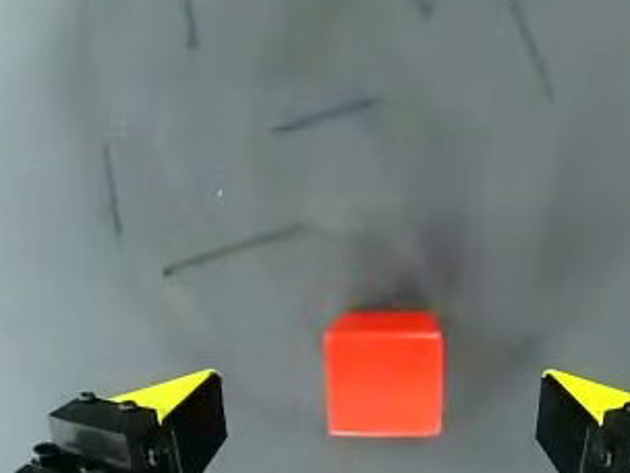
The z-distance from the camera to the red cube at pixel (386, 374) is 0.11 m.
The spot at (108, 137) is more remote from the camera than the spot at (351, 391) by 0.05 m.
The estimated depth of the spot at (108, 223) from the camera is 0.16 m.
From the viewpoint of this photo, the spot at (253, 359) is 0.15 m away.
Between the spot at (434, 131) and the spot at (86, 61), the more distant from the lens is the spot at (86, 61).
